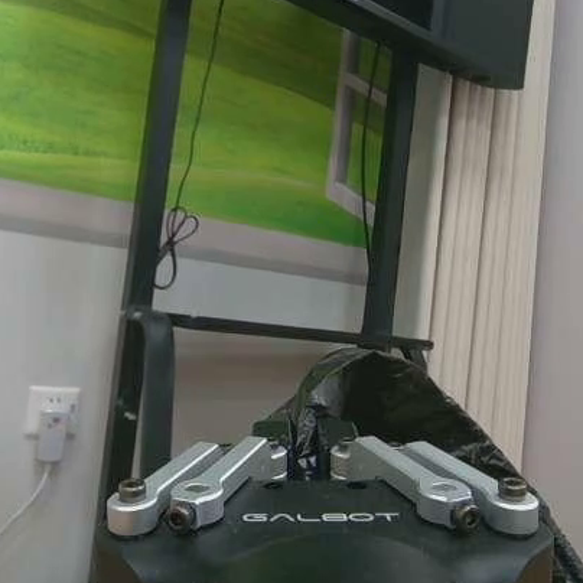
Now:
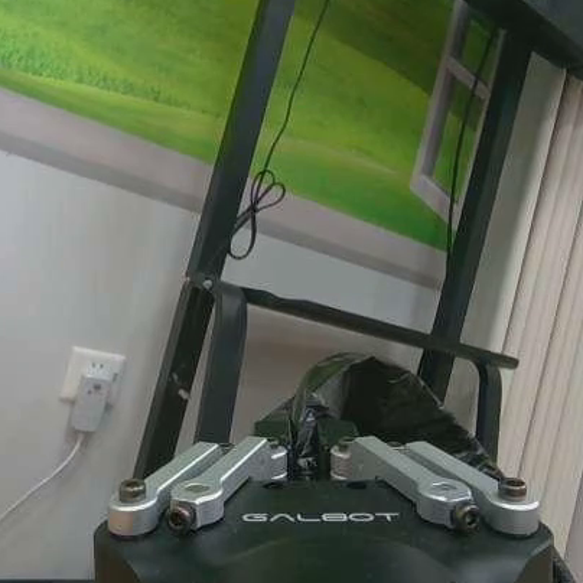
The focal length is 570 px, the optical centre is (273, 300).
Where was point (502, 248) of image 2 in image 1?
[417, 240]
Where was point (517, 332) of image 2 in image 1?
[440, 317]
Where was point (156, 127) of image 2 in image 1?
[78, 178]
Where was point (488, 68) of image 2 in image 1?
[381, 76]
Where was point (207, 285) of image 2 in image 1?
[137, 316]
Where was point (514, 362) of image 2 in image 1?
[431, 345]
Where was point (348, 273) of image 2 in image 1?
[279, 282]
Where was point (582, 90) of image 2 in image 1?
[469, 87]
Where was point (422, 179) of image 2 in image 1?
[336, 187]
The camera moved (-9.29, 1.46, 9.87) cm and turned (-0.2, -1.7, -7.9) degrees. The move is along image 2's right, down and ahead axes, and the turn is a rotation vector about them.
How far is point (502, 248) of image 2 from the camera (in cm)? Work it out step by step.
Match in image 1: (417, 240)
Lens distortion: small
Corrected for the turn = (417, 240) rotated by (0.2, 1.7, 7.9) degrees = (442, 259)
Parallax in x = 442 - 502 = -60 px
Pixels from centre = 442 - 273 = 169 px
Depth = (focal length × move right - pixels from centre × move ahead) / parallax = (570 × (-9.29) - 169 × 9.87) / (-60) = (-5295.3 - 1668.03) / (-60) = -6963.33 / (-60) = 116.1 cm
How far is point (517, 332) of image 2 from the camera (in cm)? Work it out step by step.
Match in image 1: (440, 317)
Lens distortion: small
Corrected for the turn = (440, 317) rotated by (0.2, 1.7, 7.9) degrees = (455, 339)
Parallax in x = 455 - 517 = -62 px
Pixels from centre = 455 - 273 = 182 px
Depth = (focal length × move right - pixels from centre × move ahead) / parallax = (570 × (-9.29) - 182 × 9.87) / (-62) = (-5295.3 - 1796.34) / (-62) = -7091.64 / (-62) = 114.4 cm
